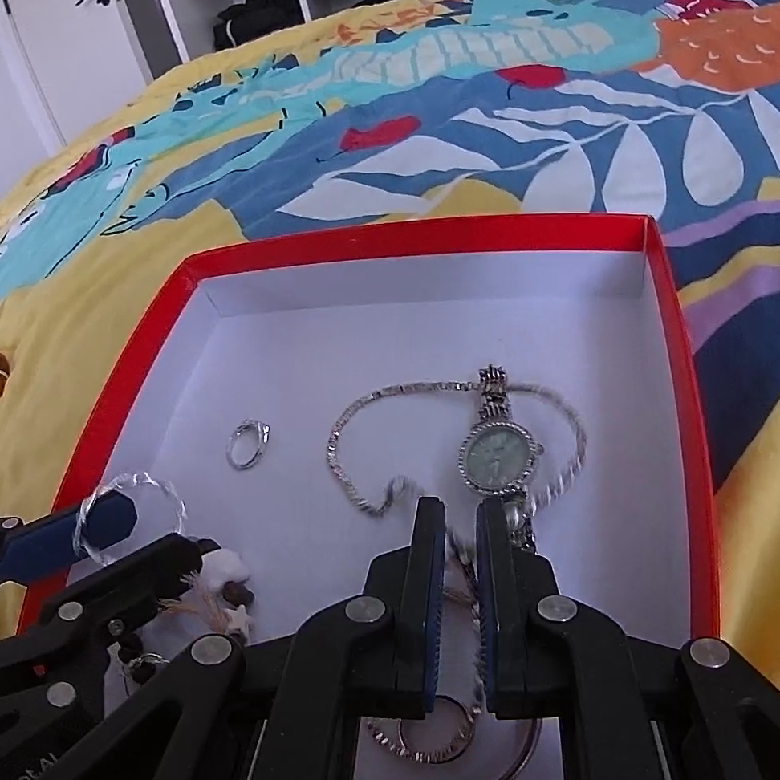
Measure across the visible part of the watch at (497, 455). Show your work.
Real size ≈ 2.5 cm
Opposite edges: (459, 453), (537, 459)
Size in the image = √((537 − 459)² + (459 − 453)²) = 78 px
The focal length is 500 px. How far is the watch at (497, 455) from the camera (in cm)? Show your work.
Distance = focal length × real size / size in the image = 500 × 2.5 / 78 = 16.0 cm
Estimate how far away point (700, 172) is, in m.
0.23
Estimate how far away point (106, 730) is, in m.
0.04
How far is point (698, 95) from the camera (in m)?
0.28
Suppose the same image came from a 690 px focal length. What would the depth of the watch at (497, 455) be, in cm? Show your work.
Distance = focal length × real size / size in the image = 690 × 2.5 / 78 = 22.1 cm
